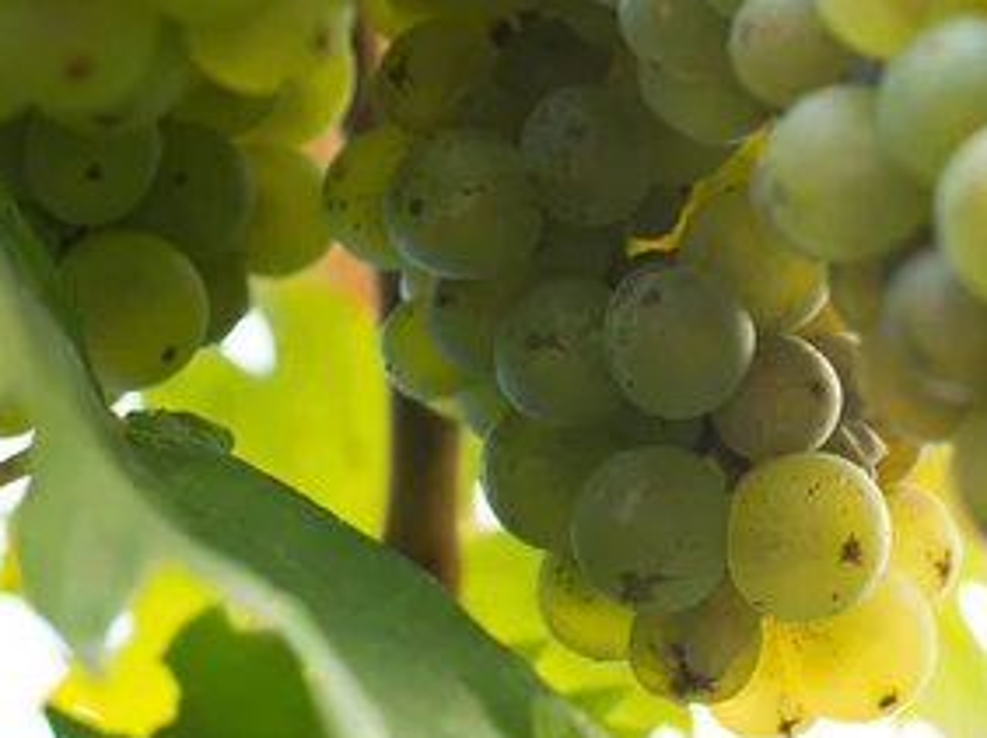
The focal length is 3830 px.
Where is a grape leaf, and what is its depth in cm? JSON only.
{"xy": [194, 515], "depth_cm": 31.8}
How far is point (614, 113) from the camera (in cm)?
33.8
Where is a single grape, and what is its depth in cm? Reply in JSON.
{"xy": [806, 536], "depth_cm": 32.9}
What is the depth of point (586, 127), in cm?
33.6
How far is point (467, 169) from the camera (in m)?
0.341
